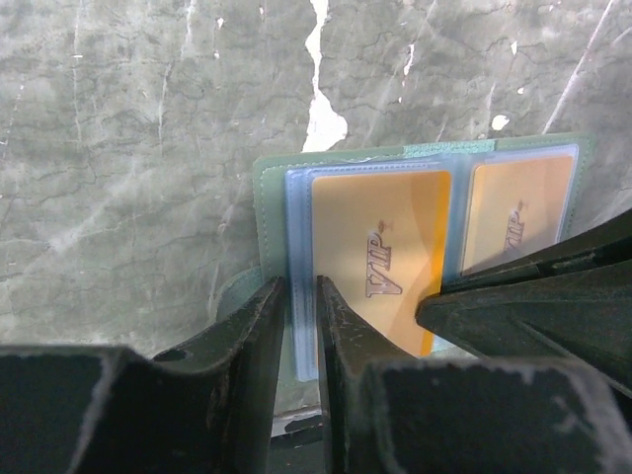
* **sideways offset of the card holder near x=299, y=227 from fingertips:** left 0.7 cm
